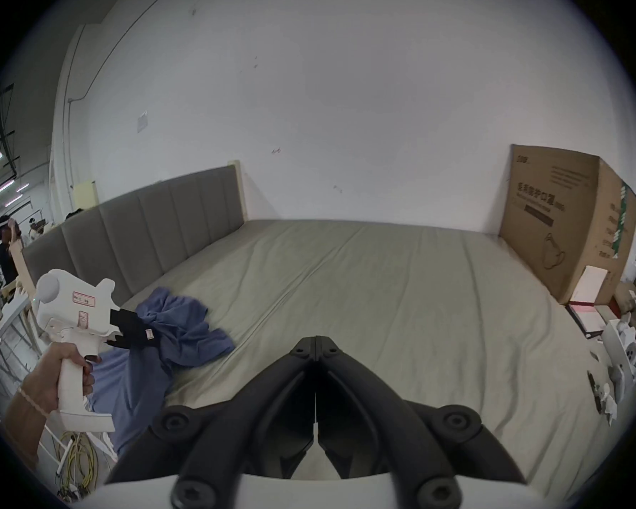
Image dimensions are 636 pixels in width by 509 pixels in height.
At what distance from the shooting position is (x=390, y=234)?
86.2cm

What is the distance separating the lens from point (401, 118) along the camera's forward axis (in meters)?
0.762

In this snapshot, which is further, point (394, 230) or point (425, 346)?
point (394, 230)

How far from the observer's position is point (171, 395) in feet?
0.823

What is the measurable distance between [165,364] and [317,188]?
995 millimetres

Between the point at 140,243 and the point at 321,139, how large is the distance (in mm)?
935

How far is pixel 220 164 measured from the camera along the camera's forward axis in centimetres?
113.0

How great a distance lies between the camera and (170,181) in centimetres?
67.2

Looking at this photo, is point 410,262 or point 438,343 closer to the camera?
point 438,343

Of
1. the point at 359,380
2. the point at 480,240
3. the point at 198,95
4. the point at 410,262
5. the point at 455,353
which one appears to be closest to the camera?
the point at 359,380

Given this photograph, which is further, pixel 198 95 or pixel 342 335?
pixel 198 95

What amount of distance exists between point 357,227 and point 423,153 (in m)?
0.491

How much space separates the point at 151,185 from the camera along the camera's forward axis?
58.6 cm

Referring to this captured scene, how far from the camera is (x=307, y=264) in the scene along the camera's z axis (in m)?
0.672

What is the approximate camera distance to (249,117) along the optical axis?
943 millimetres

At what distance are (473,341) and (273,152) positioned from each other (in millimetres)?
1169

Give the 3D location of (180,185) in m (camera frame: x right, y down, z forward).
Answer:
(-0.592, -0.301, 0.715)

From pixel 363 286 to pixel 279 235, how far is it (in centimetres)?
52.6

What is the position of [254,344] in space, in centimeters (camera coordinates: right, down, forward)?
(-13.1, 18.7, 38.4)

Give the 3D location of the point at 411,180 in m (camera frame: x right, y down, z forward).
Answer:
(0.459, -0.362, 0.885)

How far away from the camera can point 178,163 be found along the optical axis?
3.977ft

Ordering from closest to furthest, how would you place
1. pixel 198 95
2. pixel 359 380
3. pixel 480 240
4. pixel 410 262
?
1. pixel 359 380
2. pixel 410 262
3. pixel 480 240
4. pixel 198 95

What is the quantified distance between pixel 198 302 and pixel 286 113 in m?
0.979
